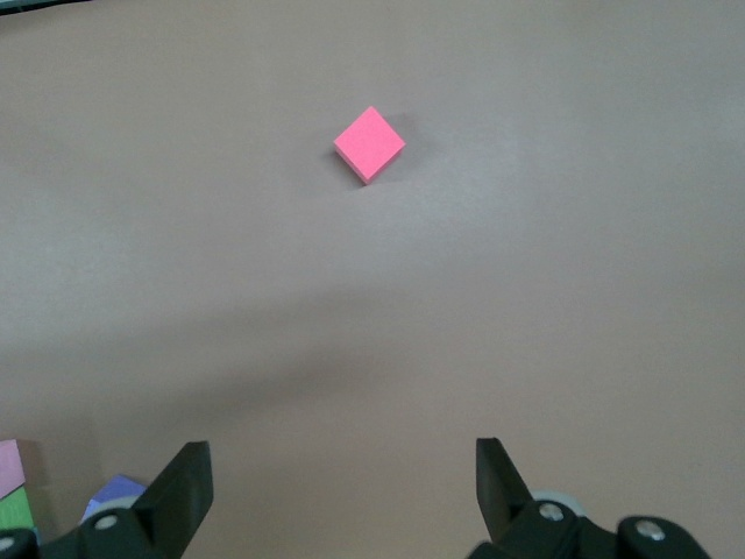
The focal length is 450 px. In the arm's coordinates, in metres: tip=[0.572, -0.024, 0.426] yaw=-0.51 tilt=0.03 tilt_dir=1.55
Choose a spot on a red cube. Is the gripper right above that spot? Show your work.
Red cube: pixel (370, 144)
Going straight down, the gripper lands at: (369, 299)
Gap right in the image ~ 0.005 m
Gap up in the image ~ 0.180 m
Image right, in the arm's axes = (cos(yaw), sin(yaw)) = (cos(-0.51), sin(-0.51)) = (0.873, -0.488)
Image up, in the arm's axes = (-sin(yaw), cos(yaw)) = (0.488, 0.873)
Move = gap right * image right + gap up * image up = 0.005 * (0.873, -0.488) + 0.180 * (0.488, 0.873) = (0.092, 0.155) m
Target = tip + move = (0.572, -0.024) + (0.092, 0.155) = (0.664, 0.131) m
Length of the move = sqrt(0.092**2 + 0.155**2) = 0.180 m
Lined up (within 0.02 m)? 0.180 >= 0.02, so no
